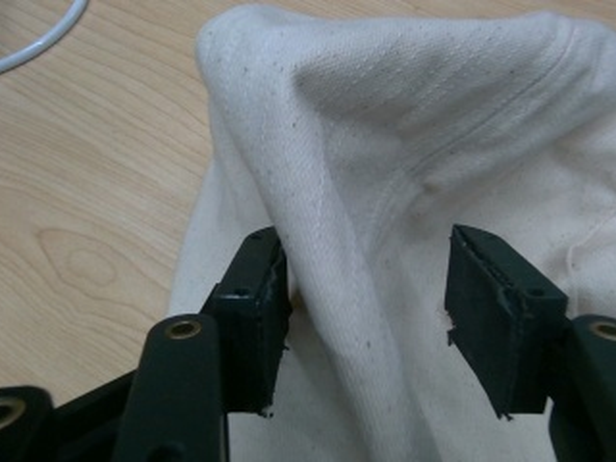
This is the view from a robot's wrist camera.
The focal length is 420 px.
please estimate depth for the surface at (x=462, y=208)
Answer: roughly 0.159m
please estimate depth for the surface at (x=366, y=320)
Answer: roughly 0.083m
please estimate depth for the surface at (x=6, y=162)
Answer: roughly 0.211m
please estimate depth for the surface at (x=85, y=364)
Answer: roughly 0.167m
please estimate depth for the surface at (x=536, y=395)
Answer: roughly 0.072m
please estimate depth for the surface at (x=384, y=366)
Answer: roughly 0.083m
